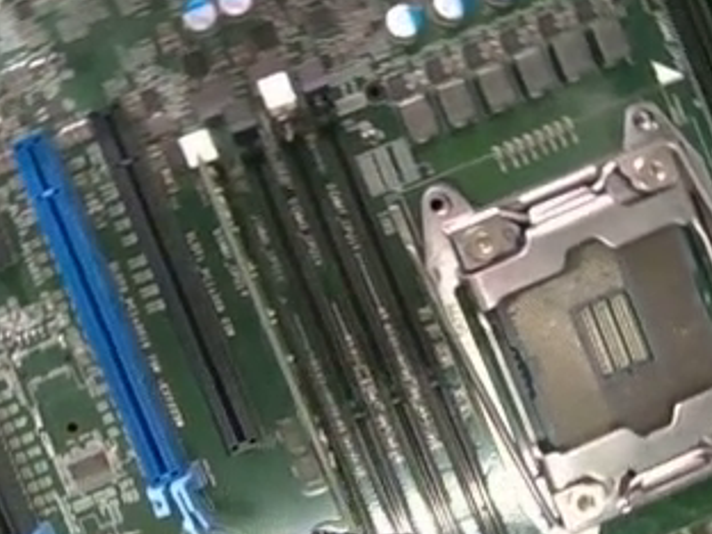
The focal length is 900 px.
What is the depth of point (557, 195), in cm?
22.2
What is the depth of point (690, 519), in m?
0.23
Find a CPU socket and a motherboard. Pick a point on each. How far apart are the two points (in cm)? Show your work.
CPU socket: pixel (621, 334), depth ≈ 22.7 cm
Motherboard: pixel (439, 181), depth ≈ 22.7 cm
Offset in the image plane ≈ 6.0 cm
Depth offset = 22.7 − 22.7 = 0.0 cm
Distance = √(offset in the image plane² + depth offset²) = √(6.0² + 0.0²) = 6.0 cm
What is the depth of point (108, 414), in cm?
22.6
